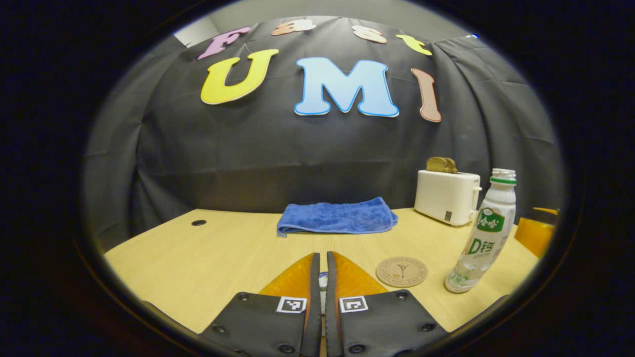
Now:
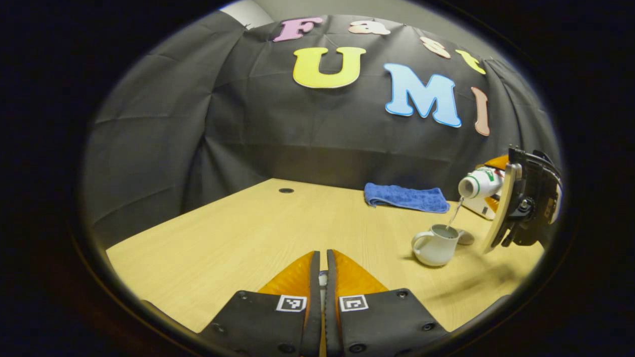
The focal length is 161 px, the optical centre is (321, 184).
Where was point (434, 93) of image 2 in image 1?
[359, 81]
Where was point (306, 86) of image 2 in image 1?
[209, 104]
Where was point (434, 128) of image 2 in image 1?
[363, 124]
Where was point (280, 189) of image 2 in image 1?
[193, 222]
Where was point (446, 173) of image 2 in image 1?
[388, 176]
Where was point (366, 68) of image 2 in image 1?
[276, 70]
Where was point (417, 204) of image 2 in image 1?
[345, 226]
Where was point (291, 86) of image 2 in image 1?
[197, 106]
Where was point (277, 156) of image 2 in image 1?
[193, 184]
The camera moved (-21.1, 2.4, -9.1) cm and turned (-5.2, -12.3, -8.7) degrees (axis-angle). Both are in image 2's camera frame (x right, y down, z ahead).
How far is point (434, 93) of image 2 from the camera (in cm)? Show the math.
Same point in image 1: (359, 81)
Lens distortion: too large to triangulate
Depth ≈ 50.3 cm
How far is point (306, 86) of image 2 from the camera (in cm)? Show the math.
Same point in image 1: (209, 104)
Lens distortion: too large to triangulate
Depth ≈ 59.8 cm
